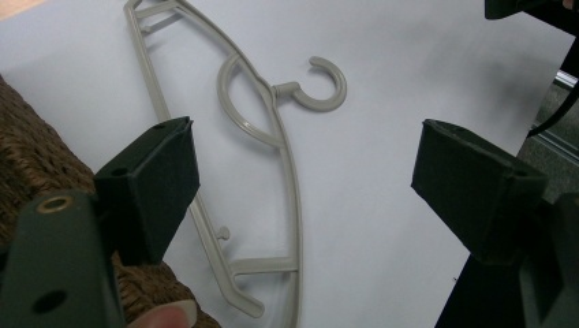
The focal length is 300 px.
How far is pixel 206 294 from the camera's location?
0.207 meters

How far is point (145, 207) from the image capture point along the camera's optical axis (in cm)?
7.3

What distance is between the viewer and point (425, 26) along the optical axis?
15.20 inches

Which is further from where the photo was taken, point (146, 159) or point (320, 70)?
point (320, 70)

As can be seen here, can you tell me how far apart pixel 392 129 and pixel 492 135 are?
11.1 centimetres

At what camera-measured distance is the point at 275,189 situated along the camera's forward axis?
25.1 cm

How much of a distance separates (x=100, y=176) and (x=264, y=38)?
0.994 ft

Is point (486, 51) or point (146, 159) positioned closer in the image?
point (146, 159)

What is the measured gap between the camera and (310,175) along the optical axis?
261 millimetres

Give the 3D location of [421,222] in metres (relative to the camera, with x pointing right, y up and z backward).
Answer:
(0.115, -0.050, -0.253)

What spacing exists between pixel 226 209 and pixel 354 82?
0.193 meters

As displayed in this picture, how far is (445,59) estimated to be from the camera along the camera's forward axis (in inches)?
14.13

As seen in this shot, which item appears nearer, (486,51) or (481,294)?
(481,294)

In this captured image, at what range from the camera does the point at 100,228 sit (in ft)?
0.208

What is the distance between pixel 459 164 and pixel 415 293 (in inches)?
7.04

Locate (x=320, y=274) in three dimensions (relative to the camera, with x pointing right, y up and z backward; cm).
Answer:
(2.4, -8.3, -22.3)

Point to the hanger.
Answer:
(283, 157)

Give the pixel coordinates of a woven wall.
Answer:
(27,157)

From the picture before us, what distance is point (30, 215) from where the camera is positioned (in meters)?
0.065
